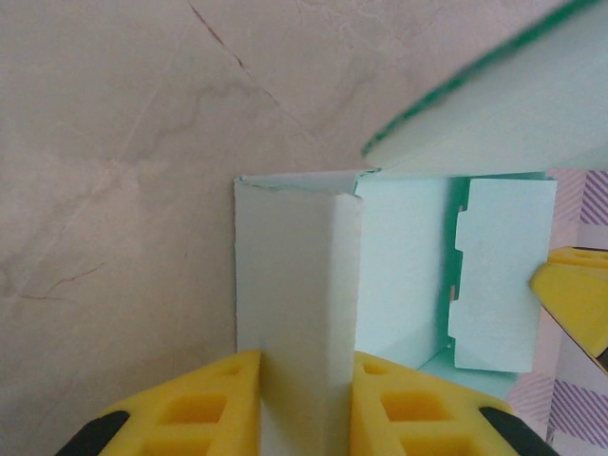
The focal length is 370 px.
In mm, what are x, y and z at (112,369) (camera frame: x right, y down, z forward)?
(-41, 31, 81)

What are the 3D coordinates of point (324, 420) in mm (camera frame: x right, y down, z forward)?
(5, 40, 78)

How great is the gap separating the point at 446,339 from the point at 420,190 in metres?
0.083

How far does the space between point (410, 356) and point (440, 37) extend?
0.146 metres

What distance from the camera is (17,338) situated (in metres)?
0.068

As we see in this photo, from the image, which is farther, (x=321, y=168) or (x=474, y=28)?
(x=474, y=28)

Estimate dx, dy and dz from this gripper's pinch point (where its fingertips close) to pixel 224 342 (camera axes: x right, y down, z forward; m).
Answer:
(-0.021, -0.004, 0.010)

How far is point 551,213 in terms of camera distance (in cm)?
17.2

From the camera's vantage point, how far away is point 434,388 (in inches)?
2.75

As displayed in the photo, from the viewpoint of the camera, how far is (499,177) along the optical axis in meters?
0.174

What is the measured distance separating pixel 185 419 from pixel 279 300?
0.098ft

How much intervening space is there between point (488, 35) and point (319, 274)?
20.2cm

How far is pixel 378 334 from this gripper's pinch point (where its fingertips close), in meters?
0.074

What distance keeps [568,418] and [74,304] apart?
0.779 m

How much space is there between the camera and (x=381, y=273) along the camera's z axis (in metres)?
0.156

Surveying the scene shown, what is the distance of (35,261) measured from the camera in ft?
0.225

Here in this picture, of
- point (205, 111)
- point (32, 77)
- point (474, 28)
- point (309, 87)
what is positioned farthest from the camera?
point (474, 28)

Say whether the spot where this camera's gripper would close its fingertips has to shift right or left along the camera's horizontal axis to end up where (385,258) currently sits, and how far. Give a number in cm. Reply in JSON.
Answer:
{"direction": "right", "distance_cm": 3.6}

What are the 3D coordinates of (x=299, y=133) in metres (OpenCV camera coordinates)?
(0.000, -0.029, 0.112)

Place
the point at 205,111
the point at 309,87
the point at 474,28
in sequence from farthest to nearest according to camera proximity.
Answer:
the point at 474,28, the point at 309,87, the point at 205,111

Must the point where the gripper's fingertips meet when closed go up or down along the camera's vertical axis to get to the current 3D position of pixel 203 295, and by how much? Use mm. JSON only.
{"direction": "up", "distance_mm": 18}

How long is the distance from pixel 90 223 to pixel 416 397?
7.2 cm

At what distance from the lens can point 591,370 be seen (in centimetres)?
57.3

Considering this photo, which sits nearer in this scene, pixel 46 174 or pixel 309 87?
pixel 46 174

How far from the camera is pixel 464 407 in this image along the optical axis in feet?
0.207

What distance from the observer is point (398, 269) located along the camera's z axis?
0.537 ft
